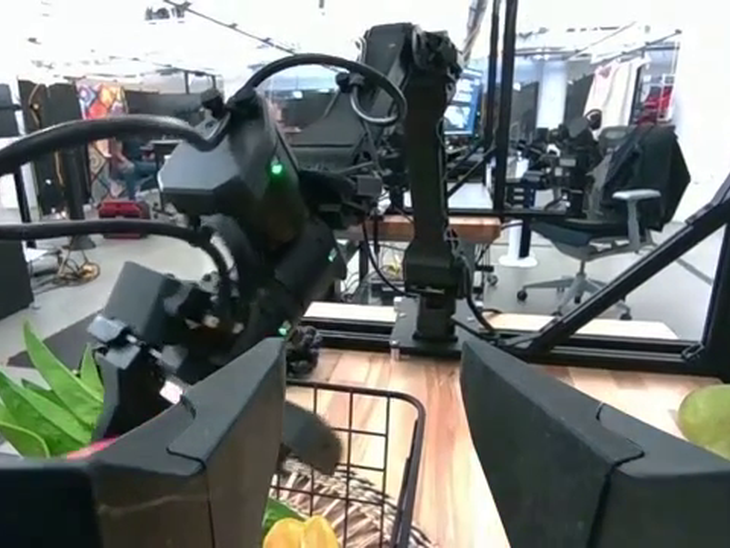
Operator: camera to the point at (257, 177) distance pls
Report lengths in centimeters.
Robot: approx. 26.1 centimeters
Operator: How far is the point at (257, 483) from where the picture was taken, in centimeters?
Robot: approx. 8.0 centimeters
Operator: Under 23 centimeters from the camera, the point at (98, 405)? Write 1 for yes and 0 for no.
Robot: 0
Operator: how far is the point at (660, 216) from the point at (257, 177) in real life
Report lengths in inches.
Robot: approx. 116.2 inches
